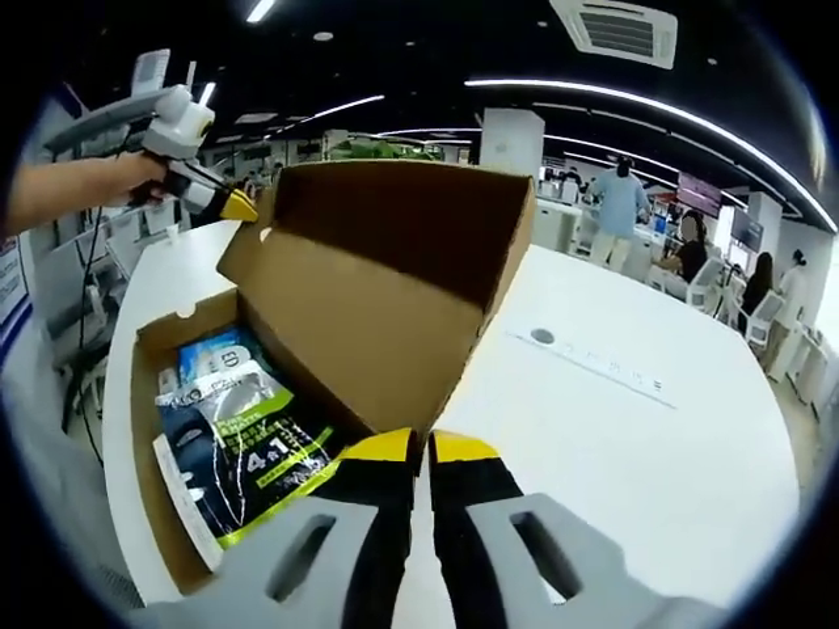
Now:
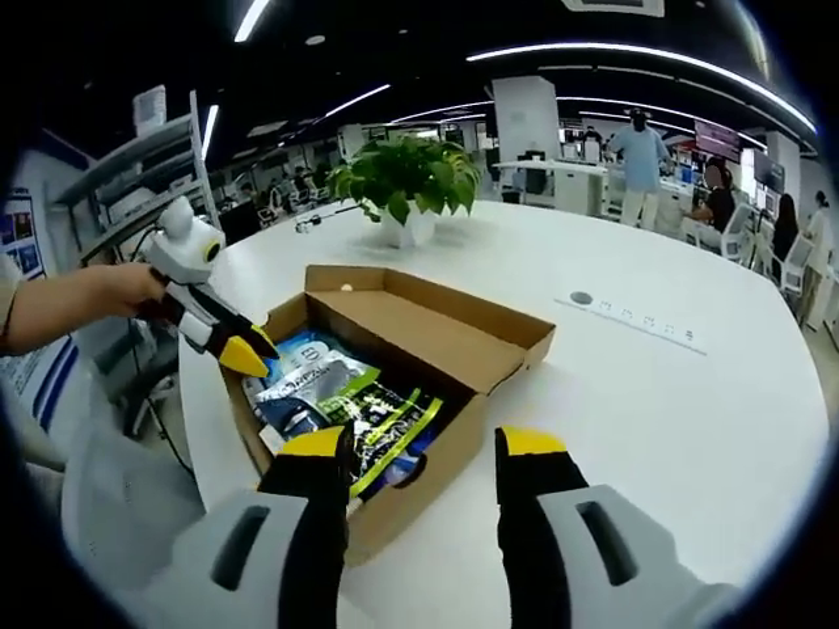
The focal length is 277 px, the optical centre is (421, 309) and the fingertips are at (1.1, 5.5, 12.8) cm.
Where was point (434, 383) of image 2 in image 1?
[345, 429]
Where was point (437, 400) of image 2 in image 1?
[346, 449]
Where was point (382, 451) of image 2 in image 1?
[275, 497]
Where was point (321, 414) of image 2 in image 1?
[216, 436]
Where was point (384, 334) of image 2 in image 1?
[303, 353]
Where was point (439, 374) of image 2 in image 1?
[354, 416]
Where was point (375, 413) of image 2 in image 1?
[275, 449]
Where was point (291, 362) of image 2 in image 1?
[209, 364]
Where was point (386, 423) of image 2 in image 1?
[284, 465]
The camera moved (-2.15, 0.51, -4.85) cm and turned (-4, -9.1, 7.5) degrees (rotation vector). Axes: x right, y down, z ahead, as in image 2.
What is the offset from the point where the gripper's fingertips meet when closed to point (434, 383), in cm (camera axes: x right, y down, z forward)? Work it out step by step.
Same point in image 1: (345, 429)
Lens distortion: too large to triangulate
Estimated depth ≈ 22.2 cm
Right of the camera = (x - centre x) · depth / focal length = (434 - 421) · 22.2 / 277 = 1.0 cm
Down from the camera = (y - centre y) · depth / focal length = (383 - 309) · 22.2 / 277 = 5.9 cm
From the fingertips = (right, down, depth) - fingertips = (1.0, 5.9, 22.2) - (1.1, 5.5, 12.8) = (-0.1, 0.4, 9.4) cm
Is that point where the fingertips would close? no
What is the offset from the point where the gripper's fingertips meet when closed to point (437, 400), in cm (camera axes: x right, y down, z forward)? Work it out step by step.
Same point in image 1: (346, 449)
Lens distortion: too large to triangulate
Estimated depth ≈ 22.2 cm
Right of the camera ≈ 1.3 cm
Down from the camera ≈ 7.6 cm
From the fingertips = (right, down, depth) - fingertips = (1.3, 7.6, 22.2) - (1.1, 5.5, 12.8) = (0.2, 2.1, 9.4) cm
Is that point where the fingertips would close? no
